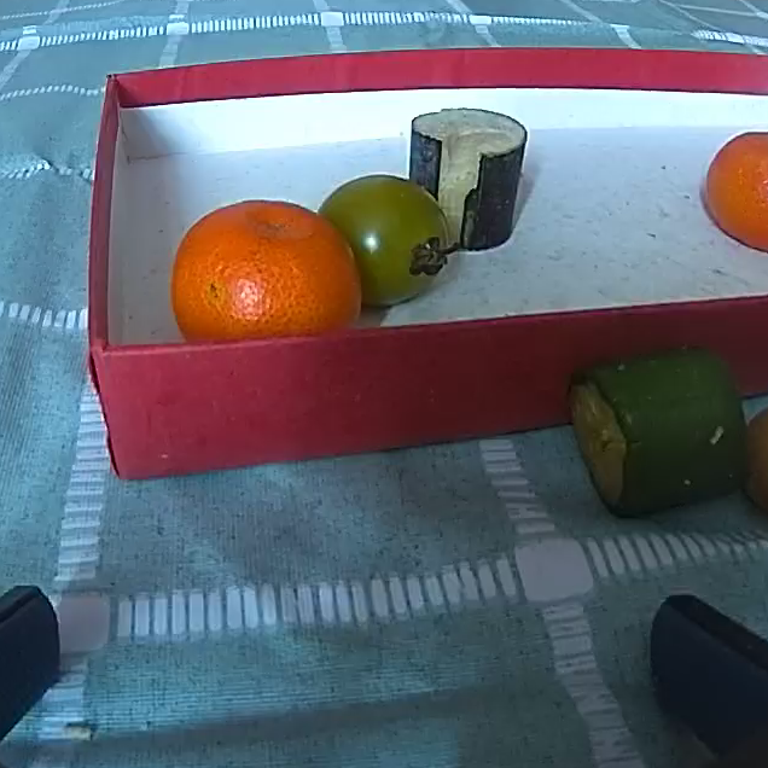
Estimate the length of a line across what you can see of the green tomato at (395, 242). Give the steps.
Actual size ≈ 3.3 cm
Opposite edges: (365, 176), (419, 293)
Size in pixels = √((419 - 365)² + (293 - 176)²) = 129 px
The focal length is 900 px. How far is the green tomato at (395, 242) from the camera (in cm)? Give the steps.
Distance from the camera = focal length × actual size / size in pixels = 900 × 3.3 / 129 = 23.0 cm
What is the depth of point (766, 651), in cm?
10.6
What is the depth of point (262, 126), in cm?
32.8
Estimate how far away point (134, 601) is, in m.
0.16
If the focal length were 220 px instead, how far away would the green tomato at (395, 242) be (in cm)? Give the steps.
Distance from the camera = focal length × actual size / size in pixels = 220 × 3.3 / 129 = 5.6 cm
